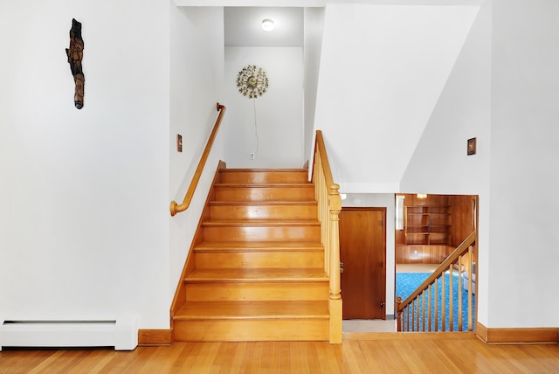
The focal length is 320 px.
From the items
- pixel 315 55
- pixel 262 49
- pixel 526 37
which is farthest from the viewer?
pixel 262 49

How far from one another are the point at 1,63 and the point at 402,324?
16.3ft

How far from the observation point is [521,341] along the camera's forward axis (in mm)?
2227

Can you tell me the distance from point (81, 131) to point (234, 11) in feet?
9.93

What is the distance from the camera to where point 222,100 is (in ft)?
13.1

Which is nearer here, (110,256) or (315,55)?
(110,256)

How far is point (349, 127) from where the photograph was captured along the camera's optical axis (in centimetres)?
308

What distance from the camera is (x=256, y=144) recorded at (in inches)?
215

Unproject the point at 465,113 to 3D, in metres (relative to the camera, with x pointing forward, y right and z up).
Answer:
(2.44, 1.41, 0.56)

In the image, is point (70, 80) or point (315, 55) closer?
point (70, 80)

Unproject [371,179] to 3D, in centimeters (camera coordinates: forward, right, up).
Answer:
(355, 101, 8)

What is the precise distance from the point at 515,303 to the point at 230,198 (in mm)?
2629

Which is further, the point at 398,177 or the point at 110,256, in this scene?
the point at 398,177

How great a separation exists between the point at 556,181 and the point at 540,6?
3.90ft

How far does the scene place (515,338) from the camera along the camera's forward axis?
7.30 ft

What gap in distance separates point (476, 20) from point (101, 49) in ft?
8.61

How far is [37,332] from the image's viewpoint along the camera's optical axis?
2.13 meters

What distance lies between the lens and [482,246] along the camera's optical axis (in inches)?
89.7

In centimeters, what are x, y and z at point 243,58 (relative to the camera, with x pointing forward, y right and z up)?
(545, -61, 216)

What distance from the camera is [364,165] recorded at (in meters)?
3.43

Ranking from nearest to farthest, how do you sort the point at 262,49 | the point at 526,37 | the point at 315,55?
the point at 526,37, the point at 315,55, the point at 262,49

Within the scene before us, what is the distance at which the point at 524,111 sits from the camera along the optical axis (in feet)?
7.24

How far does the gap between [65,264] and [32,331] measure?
46 centimetres
